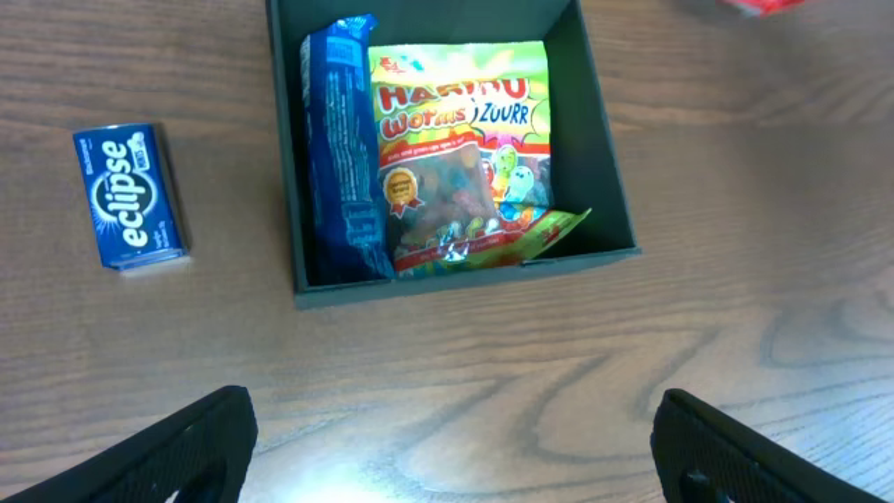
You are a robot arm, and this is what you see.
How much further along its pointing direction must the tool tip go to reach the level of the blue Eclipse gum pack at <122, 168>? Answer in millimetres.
173 millimetres
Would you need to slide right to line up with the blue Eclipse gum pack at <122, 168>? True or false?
False
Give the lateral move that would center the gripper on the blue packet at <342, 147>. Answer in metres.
Left by 0.063 metres
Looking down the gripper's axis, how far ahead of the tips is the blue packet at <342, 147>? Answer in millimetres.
197 millimetres
